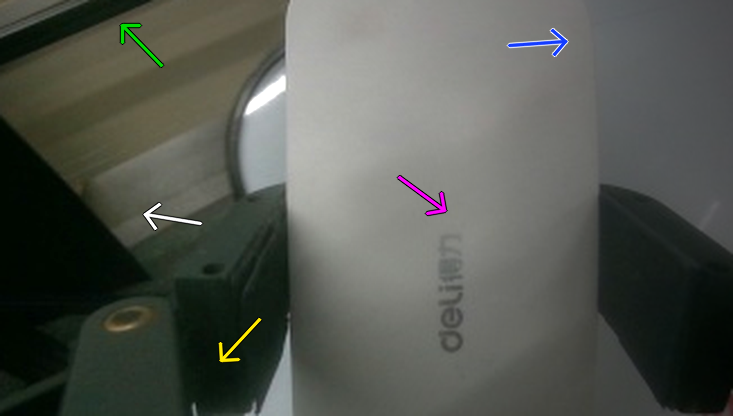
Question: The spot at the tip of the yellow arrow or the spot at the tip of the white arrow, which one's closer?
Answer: spot at the tip of the yellow arrow

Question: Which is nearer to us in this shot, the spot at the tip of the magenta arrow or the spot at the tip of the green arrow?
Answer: spot at the tip of the magenta arrow

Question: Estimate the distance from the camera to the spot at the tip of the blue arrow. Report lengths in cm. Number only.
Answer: 9.0

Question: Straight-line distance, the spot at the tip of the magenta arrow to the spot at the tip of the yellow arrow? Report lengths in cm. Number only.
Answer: 4.5

